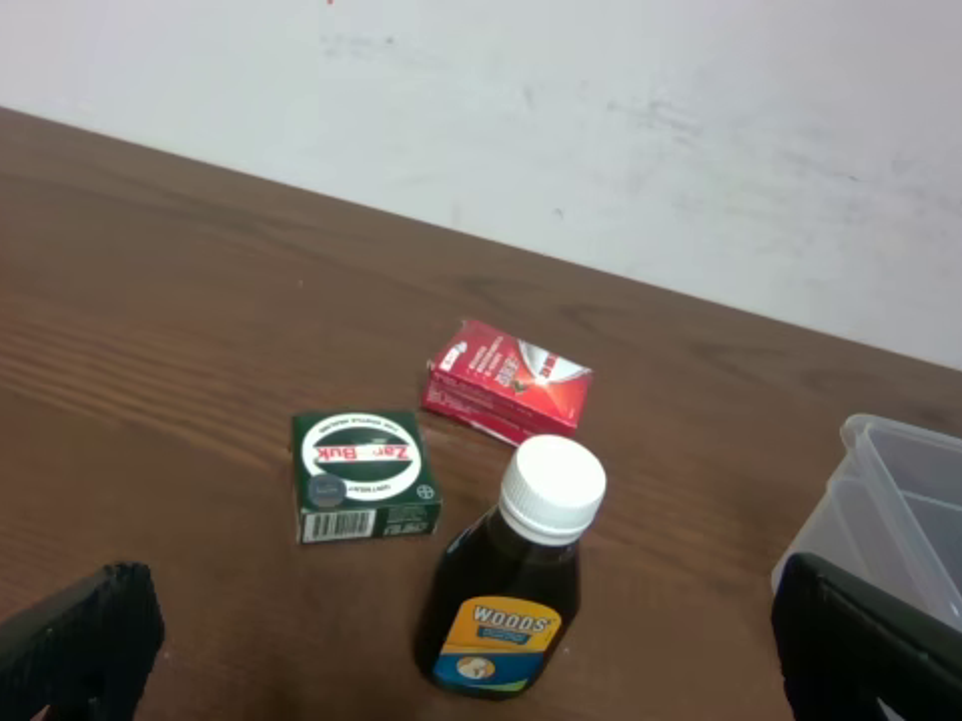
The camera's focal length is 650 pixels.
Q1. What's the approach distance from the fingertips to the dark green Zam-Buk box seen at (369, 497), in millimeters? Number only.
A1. 160

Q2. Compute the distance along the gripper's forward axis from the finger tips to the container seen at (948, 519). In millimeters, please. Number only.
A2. 175

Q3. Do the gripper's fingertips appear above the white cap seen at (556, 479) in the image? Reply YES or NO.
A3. NO

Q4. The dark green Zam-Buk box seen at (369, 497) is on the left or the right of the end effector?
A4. left

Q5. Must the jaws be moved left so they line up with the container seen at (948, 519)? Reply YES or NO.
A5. NO

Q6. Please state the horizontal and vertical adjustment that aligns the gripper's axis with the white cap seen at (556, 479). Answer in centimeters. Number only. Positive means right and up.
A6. (3.2, -4.5)

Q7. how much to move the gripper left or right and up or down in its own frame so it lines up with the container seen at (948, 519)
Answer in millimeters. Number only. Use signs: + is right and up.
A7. (240, -133)

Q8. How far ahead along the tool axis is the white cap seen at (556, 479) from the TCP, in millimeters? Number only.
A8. 89

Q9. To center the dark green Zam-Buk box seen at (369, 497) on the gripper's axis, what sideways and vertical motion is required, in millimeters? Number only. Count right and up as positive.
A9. (-36, -108)

